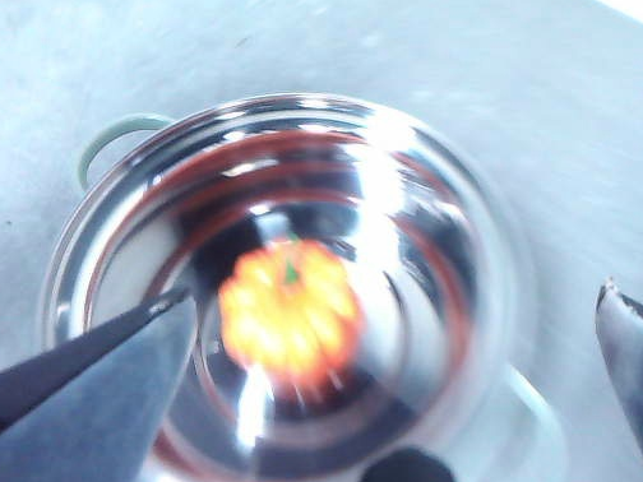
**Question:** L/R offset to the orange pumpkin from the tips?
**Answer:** Left by 2.2in

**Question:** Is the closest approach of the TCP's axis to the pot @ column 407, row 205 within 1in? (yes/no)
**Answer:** No

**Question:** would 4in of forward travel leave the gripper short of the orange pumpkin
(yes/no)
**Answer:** Yes

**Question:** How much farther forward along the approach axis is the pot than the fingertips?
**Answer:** 8.4in

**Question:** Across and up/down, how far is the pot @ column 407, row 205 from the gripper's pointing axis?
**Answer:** Right by 0.3in, down by 2.6in

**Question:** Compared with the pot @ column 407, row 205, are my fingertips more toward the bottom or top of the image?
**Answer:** Bottom

